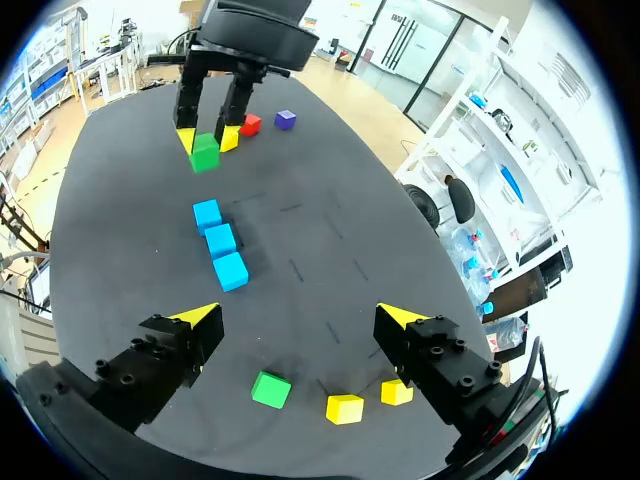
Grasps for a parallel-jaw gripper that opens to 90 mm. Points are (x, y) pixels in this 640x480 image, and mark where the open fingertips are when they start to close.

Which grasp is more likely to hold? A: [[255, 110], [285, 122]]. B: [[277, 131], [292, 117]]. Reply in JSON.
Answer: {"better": "B", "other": "finger_hits_object"}

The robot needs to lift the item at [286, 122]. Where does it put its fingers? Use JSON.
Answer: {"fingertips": [[272, 119], [294, 128]]}

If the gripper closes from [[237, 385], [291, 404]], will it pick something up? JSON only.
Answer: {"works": true}

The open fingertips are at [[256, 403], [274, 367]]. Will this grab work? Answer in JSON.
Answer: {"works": true}

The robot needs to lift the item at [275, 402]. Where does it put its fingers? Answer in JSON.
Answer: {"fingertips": [[245, 378], [291, 394]]}

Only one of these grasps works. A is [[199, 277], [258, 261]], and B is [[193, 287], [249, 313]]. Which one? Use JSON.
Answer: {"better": "A", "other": "slips"}

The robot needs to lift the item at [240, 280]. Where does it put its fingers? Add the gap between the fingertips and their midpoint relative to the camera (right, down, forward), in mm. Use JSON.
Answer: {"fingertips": [[210, 283], [252, 267]], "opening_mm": 53, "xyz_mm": [-85, 48, 227]}

